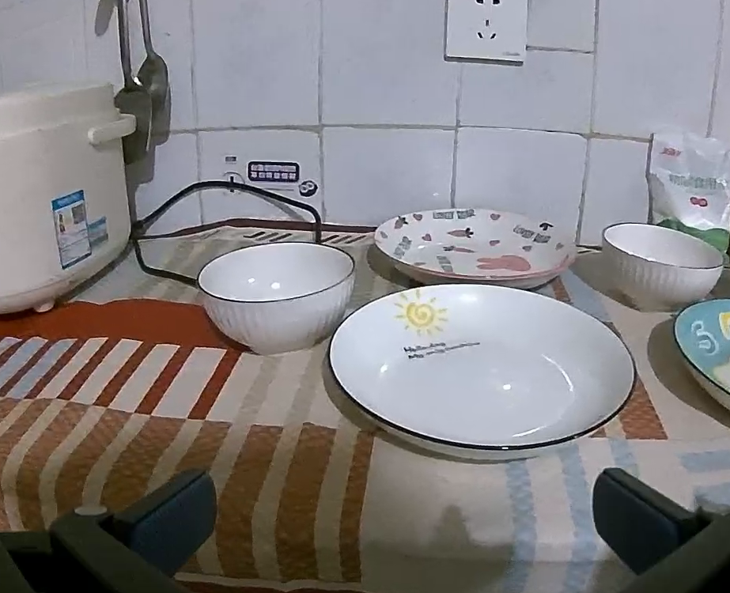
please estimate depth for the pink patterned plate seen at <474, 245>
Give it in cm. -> The depth is 63.2 centimetres.
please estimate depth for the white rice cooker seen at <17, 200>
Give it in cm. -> The depth is 45.1 centimetres.
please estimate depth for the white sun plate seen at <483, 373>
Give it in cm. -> The depth is 40.6 centimetres.
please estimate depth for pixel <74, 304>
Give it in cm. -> The depth is 53.4 centimetres.
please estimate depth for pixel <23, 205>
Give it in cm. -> The depth is 45.6 centimetres.
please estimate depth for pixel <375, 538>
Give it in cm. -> The depth is 28.4 centimetres.
